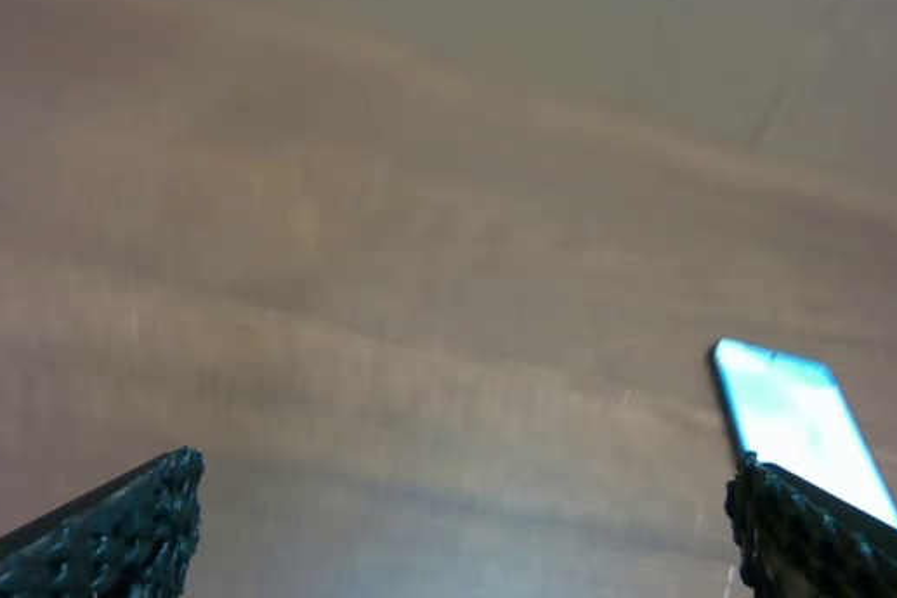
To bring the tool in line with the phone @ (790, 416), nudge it right.
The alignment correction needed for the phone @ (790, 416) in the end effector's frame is 6.5 in right and 4.6 in down.
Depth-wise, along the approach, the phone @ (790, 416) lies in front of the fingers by 6.3 in.
